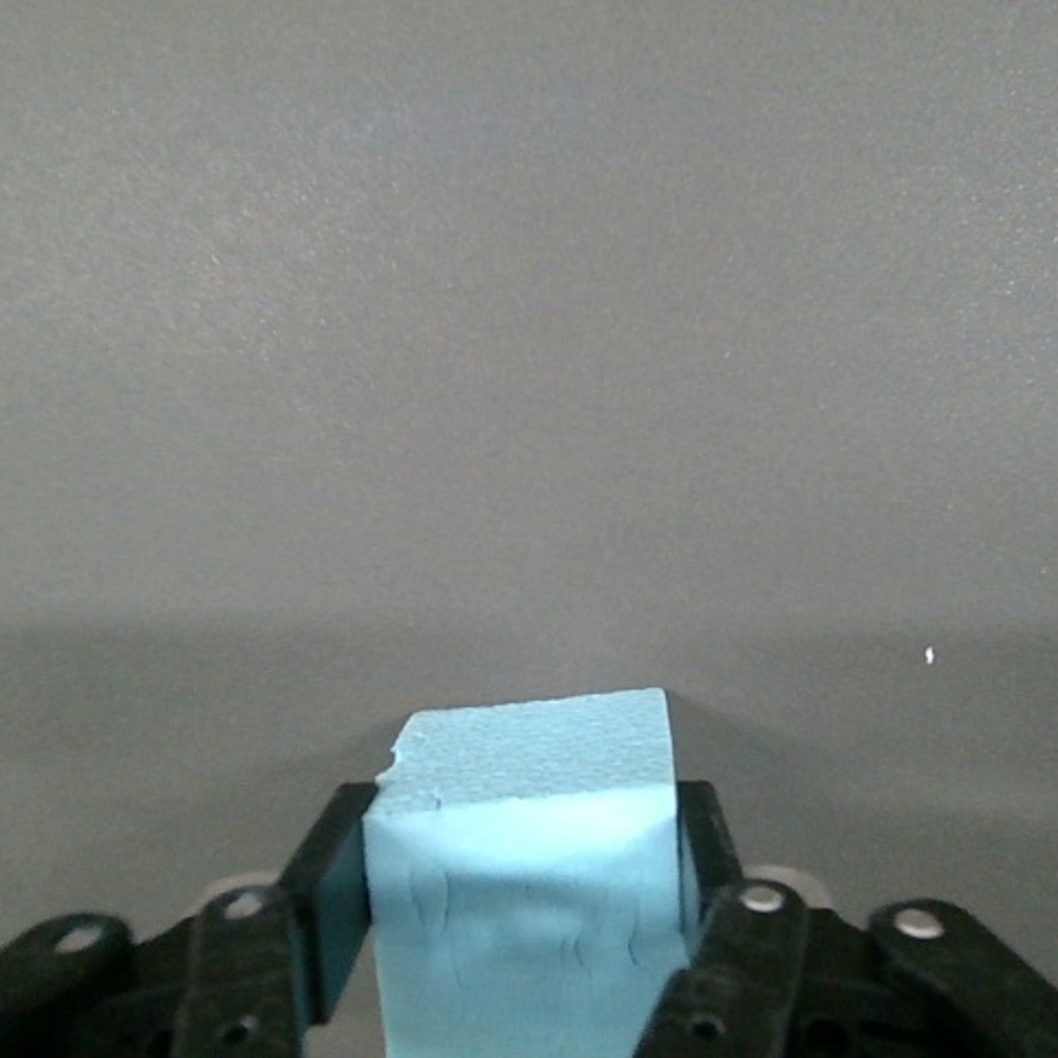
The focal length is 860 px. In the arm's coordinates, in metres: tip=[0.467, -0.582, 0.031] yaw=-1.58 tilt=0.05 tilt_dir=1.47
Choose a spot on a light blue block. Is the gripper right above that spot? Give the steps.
Light blue block: pixel (527, 884)
Where the gripper would land: (528, 861)
Error right in the image ≈ 0.002 m
Error up in the image ≈ 0.005 m (measured in the arm's xy plane; from this camera angle, the point appears below the landing spot)
Image right, in the arm's axes = (cos(yaw), sin(yaw)) = (cos(-1.58), sin(-1.58)) = (-0.009, -1.000)
Image up, in the arm's axes = (-sin(yaw), cos(yaw)) = (1.000, -0.009)
Move = error right · image right + error up · image up = 0.002 · (-0.009, -1.000) + 0.005 · (1.000, -0.009) = (0.005, -0.002) m
Target = tip + move = (0.467, -0.582) + (0.005, -0.002) = (0.472, -0.584) m
Length of the move = √(0.005² + (-0.002)²) = 0.005 m
Lined up (within 0.02 m)? 0.005 < 0.02, so yes
